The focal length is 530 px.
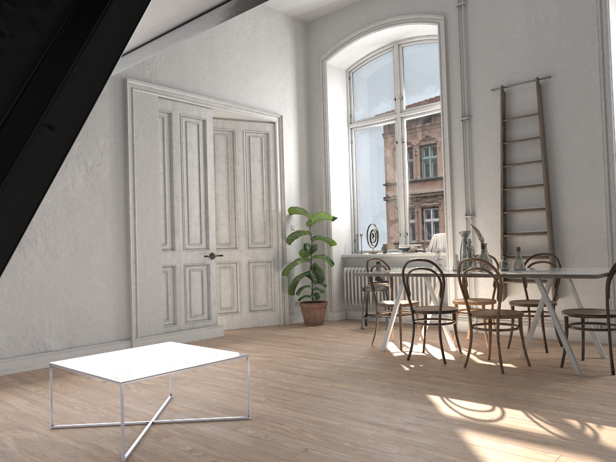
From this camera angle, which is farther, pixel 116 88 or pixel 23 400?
pixel 116 88

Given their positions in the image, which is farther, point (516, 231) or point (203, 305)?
point (203, 305)

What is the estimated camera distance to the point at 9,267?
482 centimetres

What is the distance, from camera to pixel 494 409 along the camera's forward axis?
130 inches

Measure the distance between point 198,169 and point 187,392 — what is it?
10.6 ft

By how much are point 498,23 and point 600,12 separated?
3.46ft

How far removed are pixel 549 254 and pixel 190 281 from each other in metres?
3.95

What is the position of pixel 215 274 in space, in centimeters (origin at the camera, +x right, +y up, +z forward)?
(-114, -47, 657)

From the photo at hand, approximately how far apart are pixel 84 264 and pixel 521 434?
425 centimetres

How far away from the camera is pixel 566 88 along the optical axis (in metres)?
5.57

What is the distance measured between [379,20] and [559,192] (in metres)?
3.31

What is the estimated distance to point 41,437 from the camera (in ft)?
9.99

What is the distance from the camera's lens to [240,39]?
7.01 metres

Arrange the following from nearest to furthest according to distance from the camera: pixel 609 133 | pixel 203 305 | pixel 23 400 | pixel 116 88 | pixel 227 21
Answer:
pixel 23 400 < pixel 609 133 < pixel 116 88 < pixel 203 305 < pixel 227 21

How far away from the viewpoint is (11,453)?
2804 mm

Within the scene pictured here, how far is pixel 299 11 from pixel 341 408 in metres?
6.04

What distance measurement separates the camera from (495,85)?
19.9 feet

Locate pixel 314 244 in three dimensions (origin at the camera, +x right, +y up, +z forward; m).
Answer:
(0.09, -0.12, 7.21)

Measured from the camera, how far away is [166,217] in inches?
240

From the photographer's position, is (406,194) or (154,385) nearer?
(154,385)

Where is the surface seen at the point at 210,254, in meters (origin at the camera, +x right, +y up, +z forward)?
(-1.19, -0.23, 6.52)

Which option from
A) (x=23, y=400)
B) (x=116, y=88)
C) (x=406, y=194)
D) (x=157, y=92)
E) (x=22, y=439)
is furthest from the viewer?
(x=406, y=194)

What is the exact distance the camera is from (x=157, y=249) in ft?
19.5
